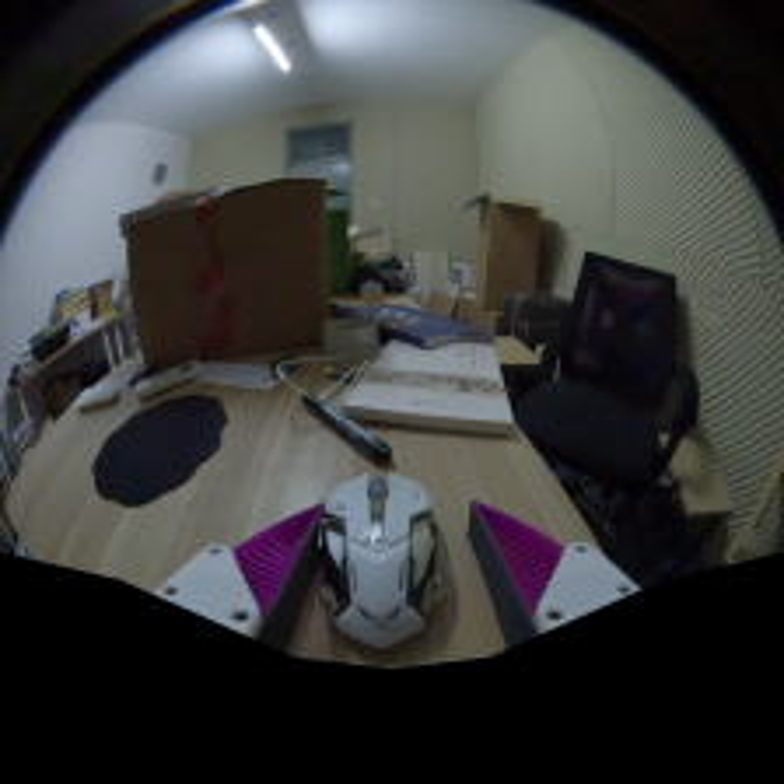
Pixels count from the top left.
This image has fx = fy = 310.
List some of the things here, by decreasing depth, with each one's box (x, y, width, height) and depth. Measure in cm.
- large cardboard box: [466, 192, 73, 120], 169.7 cm
- black office chair: [514, 252, 186, 301], 86.6 cm
- blue book: [332, 304, 162, 46], 54.0 cm
- large cardboard box: [122, 178, 207, 193], 45.4 cm
- white paper: [196, 360, 84, 28], 43.4 cm
- white power strip: [136, 360, 67, 39], 41.4 cm
- black mouse pad: [94, 396, 134, 112], 26.0 cm

